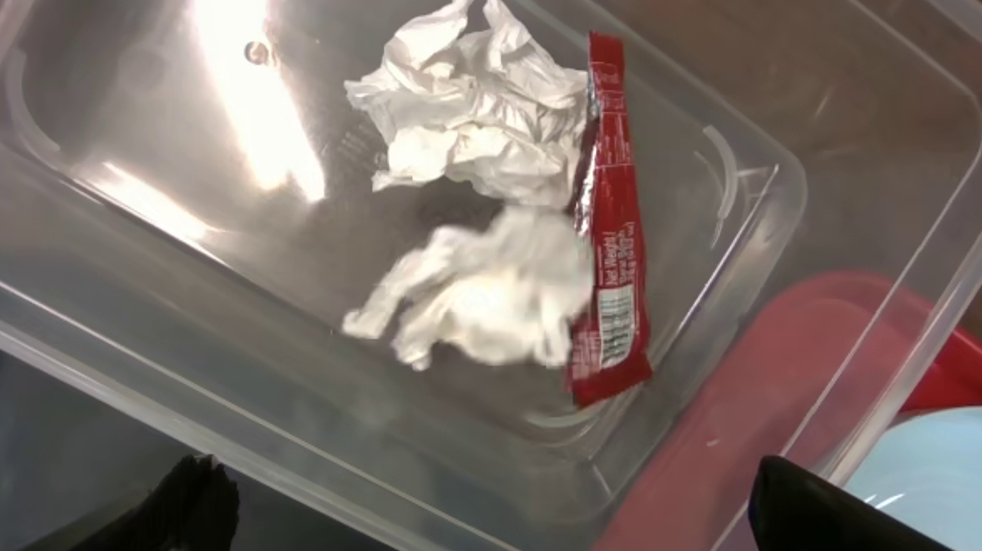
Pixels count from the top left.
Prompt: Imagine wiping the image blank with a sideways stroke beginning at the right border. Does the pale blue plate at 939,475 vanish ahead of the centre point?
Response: Yes.

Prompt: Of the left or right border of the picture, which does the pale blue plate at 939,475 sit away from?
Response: Left.

